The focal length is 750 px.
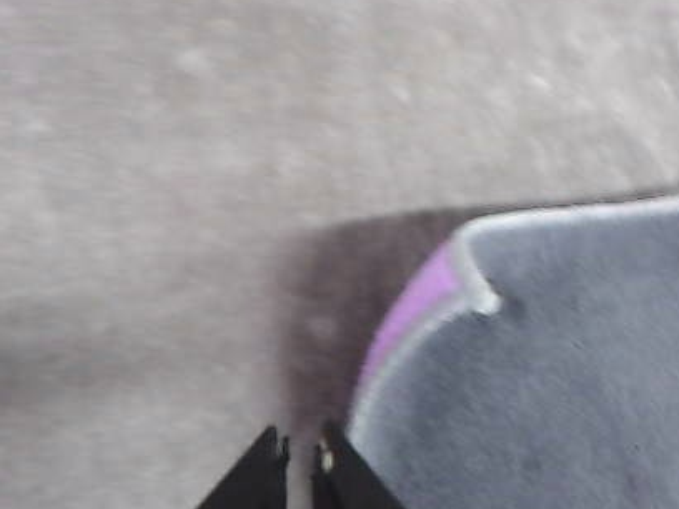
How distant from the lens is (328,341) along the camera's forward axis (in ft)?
0.745

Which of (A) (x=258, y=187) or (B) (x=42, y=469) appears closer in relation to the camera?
(B) (x=42, y=469)

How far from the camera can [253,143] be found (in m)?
0.234

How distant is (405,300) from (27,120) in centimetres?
12.0

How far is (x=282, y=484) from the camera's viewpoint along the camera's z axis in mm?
105

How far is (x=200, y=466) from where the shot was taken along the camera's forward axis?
0.197m

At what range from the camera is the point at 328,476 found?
10.5 cm

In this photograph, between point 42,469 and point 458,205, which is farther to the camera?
point 458,205

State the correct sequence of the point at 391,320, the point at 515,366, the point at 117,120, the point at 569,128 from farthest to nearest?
the point at 569,128, the point at 515,366, the point at 391,320, the point at 117,120

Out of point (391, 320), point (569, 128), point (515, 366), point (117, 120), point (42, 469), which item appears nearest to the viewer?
point (42, 469)

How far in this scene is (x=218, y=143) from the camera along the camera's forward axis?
227mm

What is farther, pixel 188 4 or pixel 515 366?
pixel 515 366

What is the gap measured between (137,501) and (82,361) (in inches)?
1.49

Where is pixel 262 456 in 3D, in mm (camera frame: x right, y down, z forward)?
(-11, 30, 111)

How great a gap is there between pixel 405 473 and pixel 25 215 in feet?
0.429

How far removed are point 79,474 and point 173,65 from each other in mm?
121

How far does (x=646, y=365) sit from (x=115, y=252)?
0.670 feet

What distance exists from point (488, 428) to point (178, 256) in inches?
4.53

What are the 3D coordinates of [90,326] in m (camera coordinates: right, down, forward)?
(-0.064, 0.019, 0.193)

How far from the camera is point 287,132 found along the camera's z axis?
0.241 meters

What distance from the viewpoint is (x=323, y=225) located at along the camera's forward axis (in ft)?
0.782

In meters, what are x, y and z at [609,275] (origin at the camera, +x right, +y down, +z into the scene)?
(0.104, 0.008, 0.298)

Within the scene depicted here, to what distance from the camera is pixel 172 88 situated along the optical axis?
0.737 feet
